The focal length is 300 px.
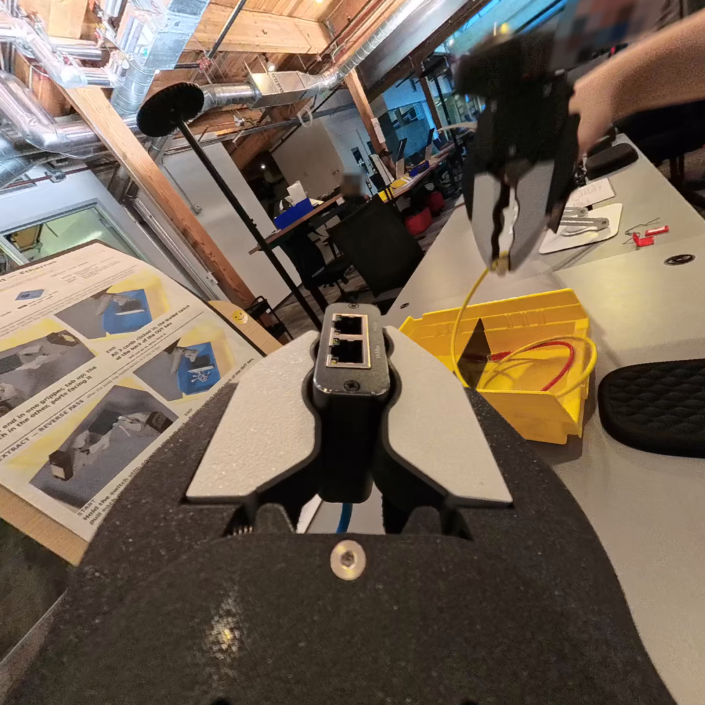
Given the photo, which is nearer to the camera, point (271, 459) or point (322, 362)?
point (271, 459)

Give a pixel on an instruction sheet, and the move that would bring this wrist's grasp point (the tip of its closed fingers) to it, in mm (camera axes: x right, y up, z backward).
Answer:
[95,362], offset (-306, -20, -210)

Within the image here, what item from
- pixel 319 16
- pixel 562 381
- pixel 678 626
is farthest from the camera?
pixel 319 16

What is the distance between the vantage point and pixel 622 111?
0.897 feet

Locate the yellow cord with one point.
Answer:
(454,337)

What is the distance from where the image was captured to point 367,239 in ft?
5.133

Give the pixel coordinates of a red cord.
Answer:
[571,361]

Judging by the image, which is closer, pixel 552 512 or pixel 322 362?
pixel 552 512

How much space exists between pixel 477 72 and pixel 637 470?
38.8 centimetres

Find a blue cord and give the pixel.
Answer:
(345, 519)

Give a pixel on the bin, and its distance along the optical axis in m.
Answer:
[534,404], 0.329 m

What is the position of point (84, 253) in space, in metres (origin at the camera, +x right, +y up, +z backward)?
(-0.414, 0.153, -0.457)

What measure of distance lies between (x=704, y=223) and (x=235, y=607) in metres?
0.950

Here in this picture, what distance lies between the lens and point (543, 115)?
0.791 ft

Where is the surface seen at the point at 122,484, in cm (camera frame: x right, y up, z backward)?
(-25.1, -14.3, -32.2)

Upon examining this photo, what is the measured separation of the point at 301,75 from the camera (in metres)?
4.658

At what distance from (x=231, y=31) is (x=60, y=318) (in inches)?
195.23

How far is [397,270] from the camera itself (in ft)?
5.242

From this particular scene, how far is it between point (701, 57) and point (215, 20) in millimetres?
4973

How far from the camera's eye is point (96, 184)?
3.325m

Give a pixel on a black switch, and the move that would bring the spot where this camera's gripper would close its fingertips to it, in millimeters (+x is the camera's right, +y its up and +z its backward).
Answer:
[349,366], offset (0, -13, 56)

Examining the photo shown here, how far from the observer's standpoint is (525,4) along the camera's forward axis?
168.85 inches

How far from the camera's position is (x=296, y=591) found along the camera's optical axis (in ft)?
0.150
